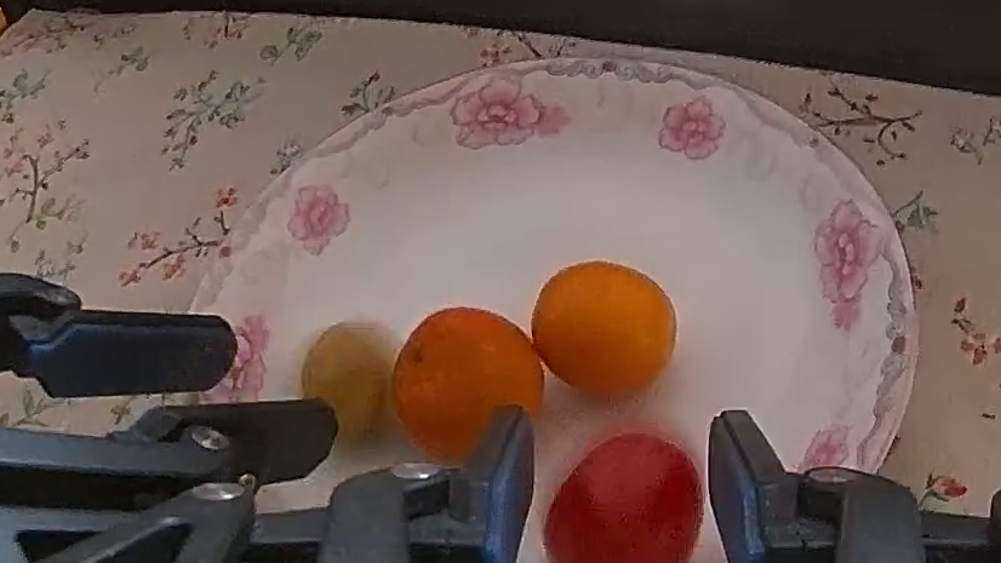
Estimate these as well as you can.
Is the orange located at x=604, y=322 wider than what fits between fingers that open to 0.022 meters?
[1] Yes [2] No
1
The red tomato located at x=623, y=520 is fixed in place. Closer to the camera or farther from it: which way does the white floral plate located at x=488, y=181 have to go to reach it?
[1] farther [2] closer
2
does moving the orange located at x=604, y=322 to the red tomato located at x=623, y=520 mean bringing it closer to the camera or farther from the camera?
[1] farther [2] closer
2
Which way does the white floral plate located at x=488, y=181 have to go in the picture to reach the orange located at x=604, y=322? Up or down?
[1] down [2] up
1
